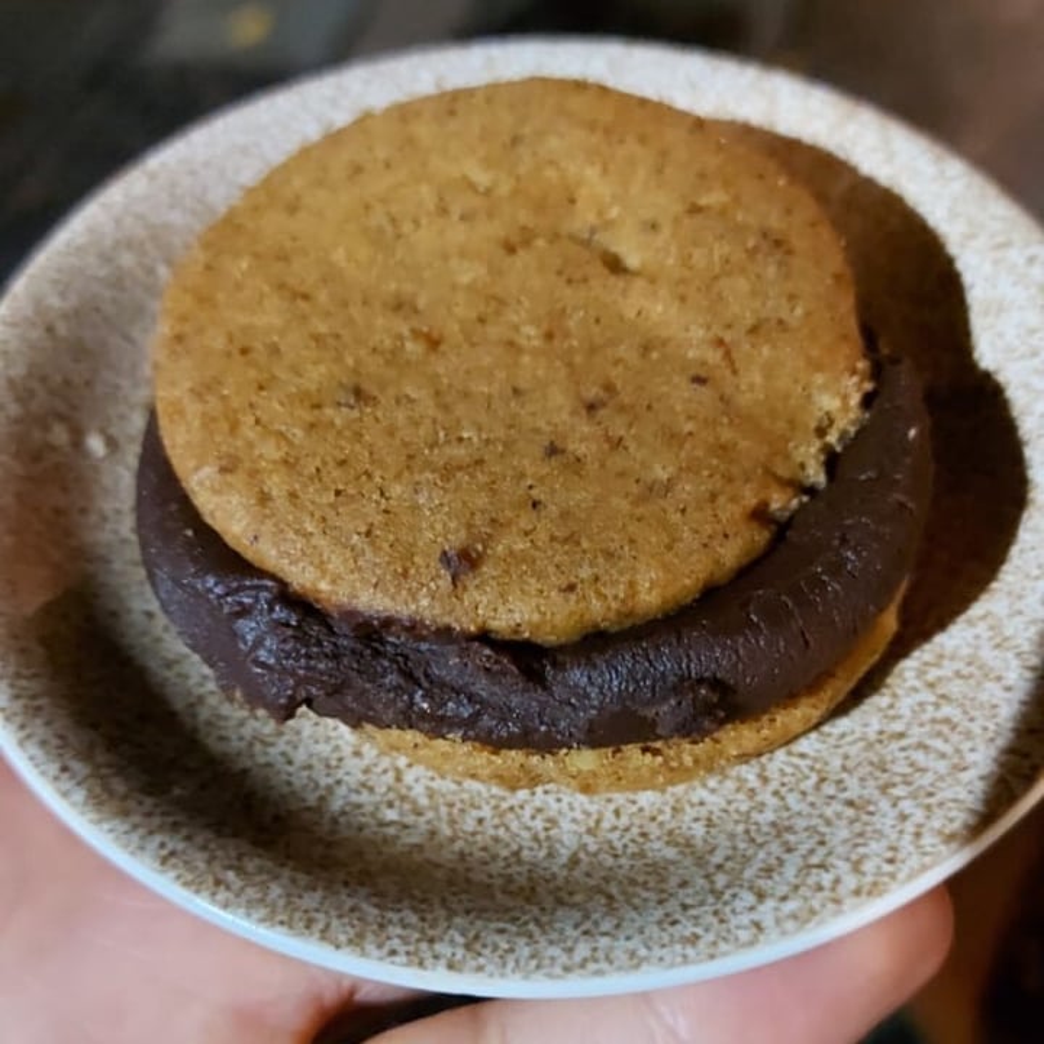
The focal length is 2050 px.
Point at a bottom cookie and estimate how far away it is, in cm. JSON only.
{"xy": [647, 756], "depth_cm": 24.0}
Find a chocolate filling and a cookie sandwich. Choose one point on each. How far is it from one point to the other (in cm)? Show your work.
Chocolate filling: at (596, 667), depth ≈ 22.6 cm
Cookie sandwich: at (532, 445), depth ≈ 23.8 cm
Gap in the image plane ≈ 2.6 cm
Depth gap = 23.8 − 22.6 = 1.2 cm
Distance = √(gap in the image plane² + depth gap²) = √(2.6² + 1.2²) = 2.9 cm
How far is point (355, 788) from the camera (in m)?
0.250
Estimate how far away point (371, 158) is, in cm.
26.6
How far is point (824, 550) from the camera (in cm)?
23.3
